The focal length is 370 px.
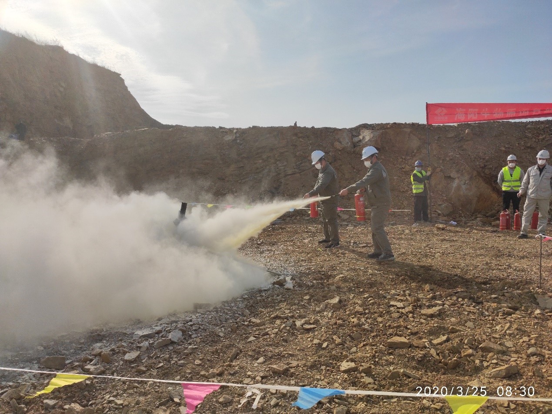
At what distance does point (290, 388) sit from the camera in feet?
10.5

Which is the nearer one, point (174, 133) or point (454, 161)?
point (454, 161)

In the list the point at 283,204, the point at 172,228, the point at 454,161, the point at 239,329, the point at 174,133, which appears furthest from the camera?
the point at 174,133

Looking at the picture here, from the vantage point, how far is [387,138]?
15.3 m

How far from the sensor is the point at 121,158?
16547mm

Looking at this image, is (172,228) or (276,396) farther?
(172,228)

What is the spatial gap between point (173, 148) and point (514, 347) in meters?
15.2

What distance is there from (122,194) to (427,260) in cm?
1209

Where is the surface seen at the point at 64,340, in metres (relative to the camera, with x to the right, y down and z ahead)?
(-2.47, 1.55, 4.29)

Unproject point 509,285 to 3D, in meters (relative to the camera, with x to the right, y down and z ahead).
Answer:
(3.43, 1.16, 5.42)

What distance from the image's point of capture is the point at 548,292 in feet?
16.6

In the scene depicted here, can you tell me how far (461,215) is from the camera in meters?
13.0

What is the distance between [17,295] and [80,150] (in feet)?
46.7

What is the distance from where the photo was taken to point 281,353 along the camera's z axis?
391 cm

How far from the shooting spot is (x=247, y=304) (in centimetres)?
530

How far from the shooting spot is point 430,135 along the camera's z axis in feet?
51.5

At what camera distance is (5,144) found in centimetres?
1648

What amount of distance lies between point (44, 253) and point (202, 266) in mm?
2215

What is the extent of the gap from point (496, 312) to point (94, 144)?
17.5 metres

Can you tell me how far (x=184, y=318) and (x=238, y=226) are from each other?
234cm

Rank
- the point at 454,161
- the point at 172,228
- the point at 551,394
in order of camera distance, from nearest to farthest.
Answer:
the point at 551,394, the point at 172,228, the point at 454,161

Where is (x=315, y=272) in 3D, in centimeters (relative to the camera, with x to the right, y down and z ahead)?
(71, 117, 658)

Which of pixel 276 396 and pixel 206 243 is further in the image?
pixel 206 243
